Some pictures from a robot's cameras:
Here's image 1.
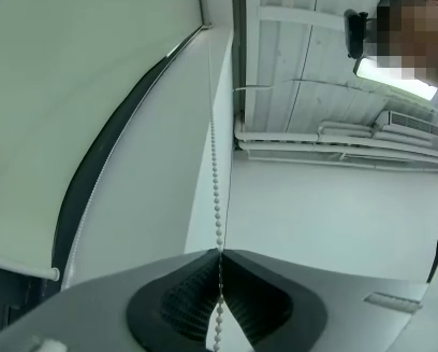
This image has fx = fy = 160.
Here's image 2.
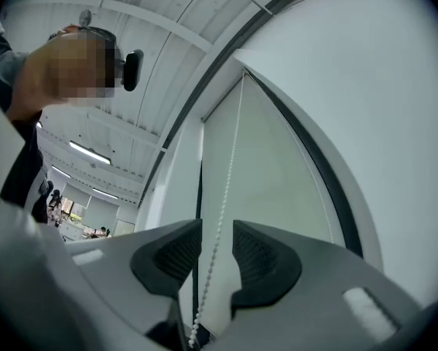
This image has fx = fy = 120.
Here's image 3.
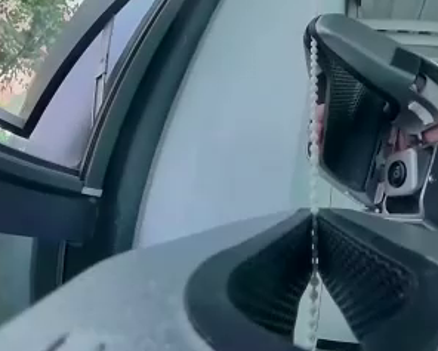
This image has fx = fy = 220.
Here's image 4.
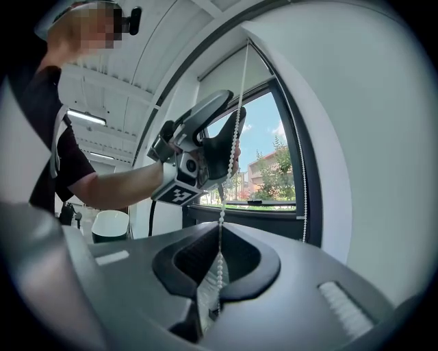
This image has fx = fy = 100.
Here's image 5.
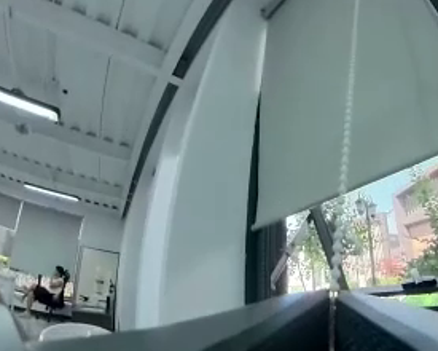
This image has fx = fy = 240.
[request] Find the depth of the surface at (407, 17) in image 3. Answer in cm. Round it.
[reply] 110cm
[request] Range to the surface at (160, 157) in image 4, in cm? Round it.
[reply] 15cm
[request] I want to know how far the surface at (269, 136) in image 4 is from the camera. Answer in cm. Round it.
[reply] 57cm
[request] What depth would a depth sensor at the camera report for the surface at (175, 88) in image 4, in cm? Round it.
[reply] 112cm
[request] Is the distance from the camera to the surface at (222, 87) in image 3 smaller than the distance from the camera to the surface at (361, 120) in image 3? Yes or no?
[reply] no
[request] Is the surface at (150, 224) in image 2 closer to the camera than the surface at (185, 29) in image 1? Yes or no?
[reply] no
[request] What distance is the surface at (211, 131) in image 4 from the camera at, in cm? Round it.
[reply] 89cm
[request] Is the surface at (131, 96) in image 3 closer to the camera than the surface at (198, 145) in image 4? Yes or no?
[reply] no
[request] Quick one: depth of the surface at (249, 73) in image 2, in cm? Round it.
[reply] 79cm
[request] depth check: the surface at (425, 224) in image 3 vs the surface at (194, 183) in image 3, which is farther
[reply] the surface at (194, 183) in image 3
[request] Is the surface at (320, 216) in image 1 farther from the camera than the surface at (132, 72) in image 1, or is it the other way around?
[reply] the surface at (320, 216) in image 1
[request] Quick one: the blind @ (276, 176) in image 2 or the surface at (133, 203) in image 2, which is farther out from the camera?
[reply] the surface at (133, 203) in image 2
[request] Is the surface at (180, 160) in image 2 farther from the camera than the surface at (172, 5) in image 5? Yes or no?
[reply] no
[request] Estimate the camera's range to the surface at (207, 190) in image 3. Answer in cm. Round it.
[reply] 32cm
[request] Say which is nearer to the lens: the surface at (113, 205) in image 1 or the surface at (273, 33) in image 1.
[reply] the surface at (113, 205) in image 1
